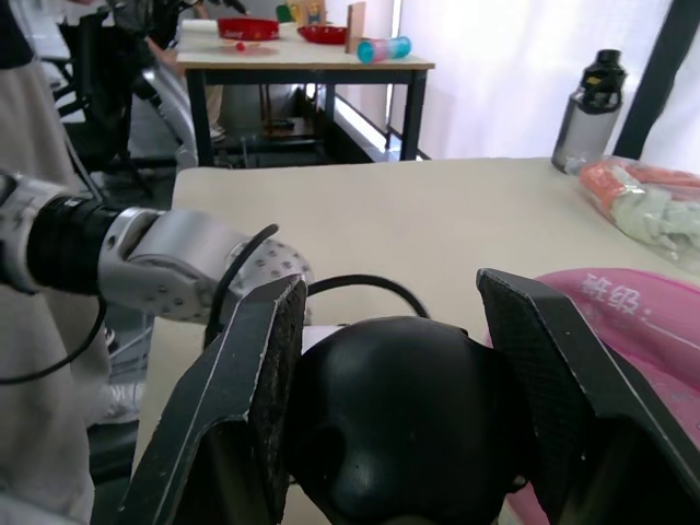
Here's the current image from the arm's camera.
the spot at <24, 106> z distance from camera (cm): 60.4
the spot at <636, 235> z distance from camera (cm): 56.0
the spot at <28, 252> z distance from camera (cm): 25.7
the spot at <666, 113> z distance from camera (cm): 81.8
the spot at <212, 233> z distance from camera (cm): 26.4
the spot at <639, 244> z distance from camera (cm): 56.6
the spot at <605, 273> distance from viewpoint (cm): 24.7
